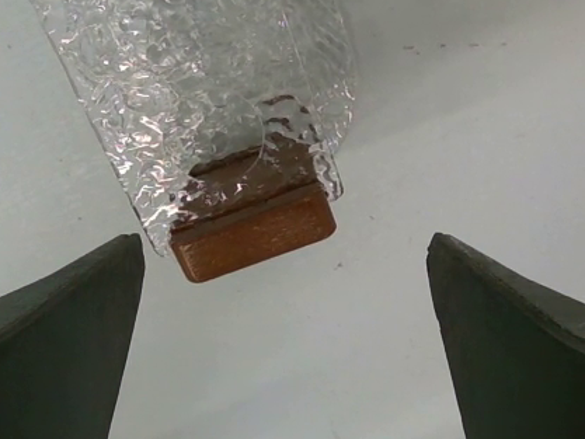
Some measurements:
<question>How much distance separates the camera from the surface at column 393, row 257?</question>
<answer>About 30.3 centimeters from the camera.</answer>
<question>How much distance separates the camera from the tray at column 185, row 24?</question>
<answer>About 17.5 centimeters from the camera.</answer>
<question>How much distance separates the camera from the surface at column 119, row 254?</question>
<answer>About 12.9 centimeters from the camera.</answer>
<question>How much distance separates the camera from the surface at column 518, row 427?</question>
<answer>About 9.5 centimeters from the camera.</answer>
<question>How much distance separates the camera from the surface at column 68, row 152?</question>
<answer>About 26.5 centimeters from the camera.</answer>
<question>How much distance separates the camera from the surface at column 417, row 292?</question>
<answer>About 31.4 centimeters from the camera.</answer>
